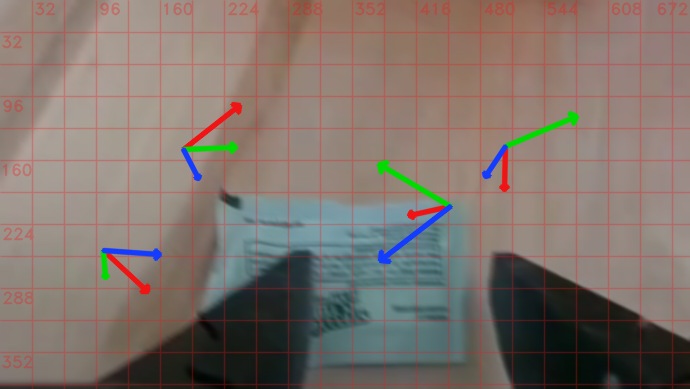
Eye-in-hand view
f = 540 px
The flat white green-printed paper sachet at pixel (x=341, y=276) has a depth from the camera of 10.6 cm.
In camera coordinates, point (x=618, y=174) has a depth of 12.6 cm.
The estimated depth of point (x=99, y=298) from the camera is 9.7 cm.
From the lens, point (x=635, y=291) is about 11.6 cm away.
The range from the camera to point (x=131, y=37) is 11.6 cm.
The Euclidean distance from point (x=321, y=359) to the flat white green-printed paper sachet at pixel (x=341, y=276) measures 1.6 cm.
